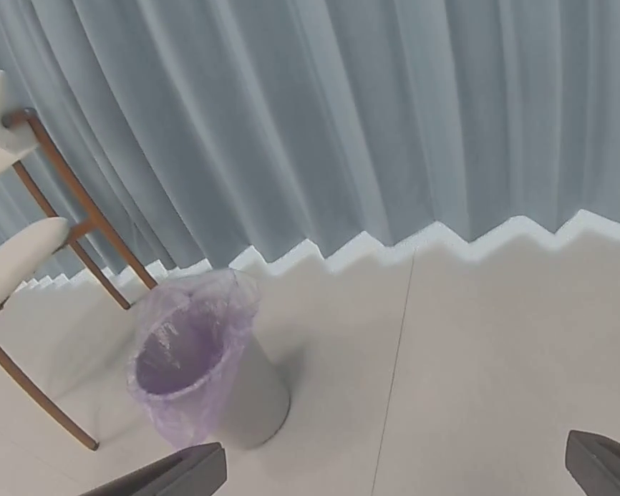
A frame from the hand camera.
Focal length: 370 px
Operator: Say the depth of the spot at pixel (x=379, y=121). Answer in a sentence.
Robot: The spot at pixel (x=379, y=121) appears at a camera distance of 784 millimeters.
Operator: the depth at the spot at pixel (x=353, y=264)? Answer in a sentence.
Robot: The z-distance from the camera to the spot at pixel (x=353, y=264) is 1014 millimeters.
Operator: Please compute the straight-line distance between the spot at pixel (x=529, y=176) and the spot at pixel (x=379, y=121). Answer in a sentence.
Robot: The distance of the spot at pixel (x=529, y=176) from the spot at pixel (x=379, y=121) is about 375 millimeters.
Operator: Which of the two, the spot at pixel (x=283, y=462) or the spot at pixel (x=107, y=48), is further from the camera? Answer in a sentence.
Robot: Ranking the spot at pixel (x=283, y=462) and the spot at pixel (x=107, y=48) by depth, the farther comes out as the spot at pixel (x=107, y=48).
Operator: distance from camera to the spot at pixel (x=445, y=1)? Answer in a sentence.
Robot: The spot at pixel (x=445, y=1) appears at a camera distance of 547 millimeters.
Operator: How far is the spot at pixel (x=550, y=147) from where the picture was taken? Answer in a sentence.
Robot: The distance between the lens and the spot at pixel (x=550, y=147) is 660 millimeters.
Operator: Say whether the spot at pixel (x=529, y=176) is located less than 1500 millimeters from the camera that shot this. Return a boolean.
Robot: true
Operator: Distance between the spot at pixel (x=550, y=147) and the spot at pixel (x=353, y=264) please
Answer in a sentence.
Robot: The distance of the spot at pixel (x=550, y=147) from the spot at pixel (x=353, y=264) is about 583 millimeters.
